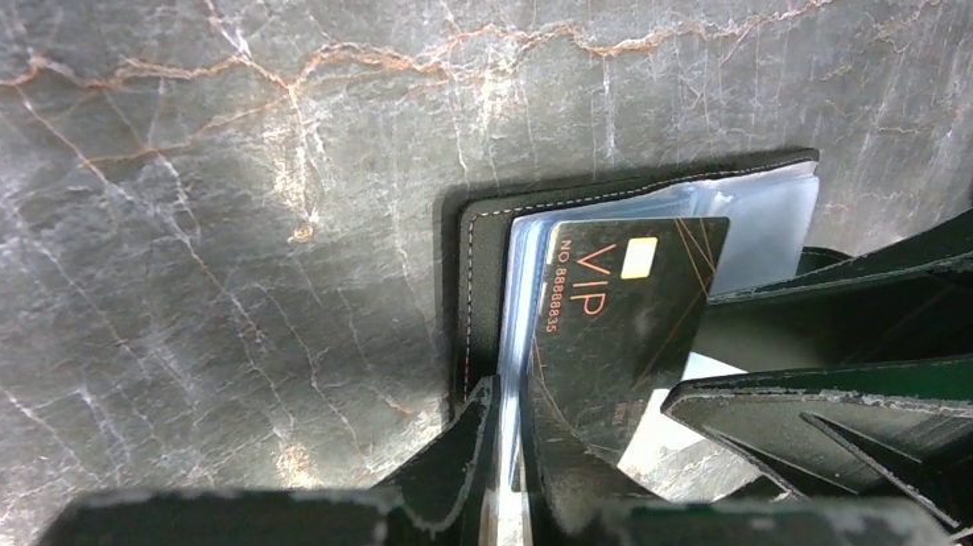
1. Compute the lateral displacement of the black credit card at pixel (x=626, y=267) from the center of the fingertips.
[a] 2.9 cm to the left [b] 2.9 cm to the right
b
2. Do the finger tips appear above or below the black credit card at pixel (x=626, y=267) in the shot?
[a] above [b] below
b
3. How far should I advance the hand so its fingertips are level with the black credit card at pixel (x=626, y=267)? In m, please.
0.021 m
